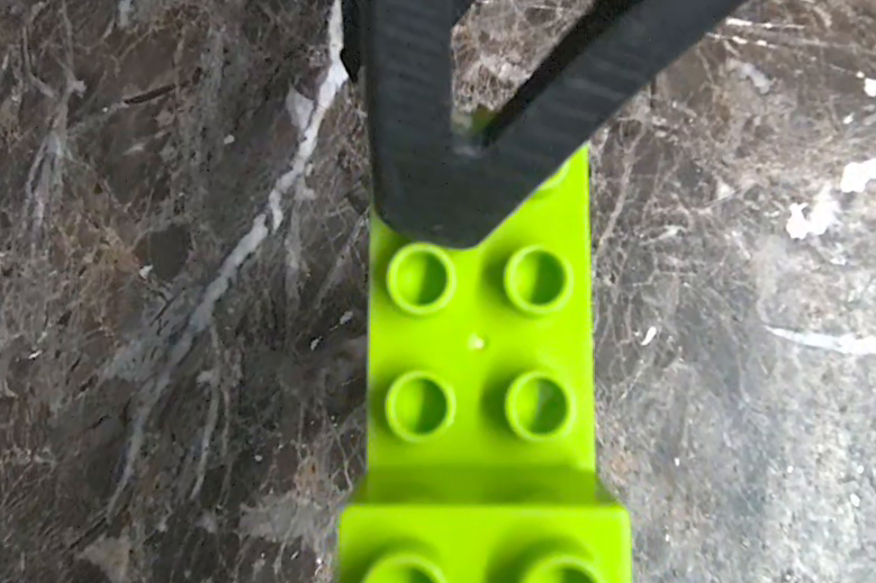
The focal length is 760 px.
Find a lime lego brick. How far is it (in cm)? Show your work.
Position in the image: (481, 540)
Endpoints: (354, 497), (604, 494)
Apparent size = √((604 − 354)² + (497 − 494)²) = 250 px
Physical size ≈ 2.8 cm
Depth = focal length × physical size / apparent size = 760 × 2.8 / 250 = 8.5 cm
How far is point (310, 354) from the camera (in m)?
0.231
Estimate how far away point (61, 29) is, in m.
0.251
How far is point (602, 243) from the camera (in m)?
0.236
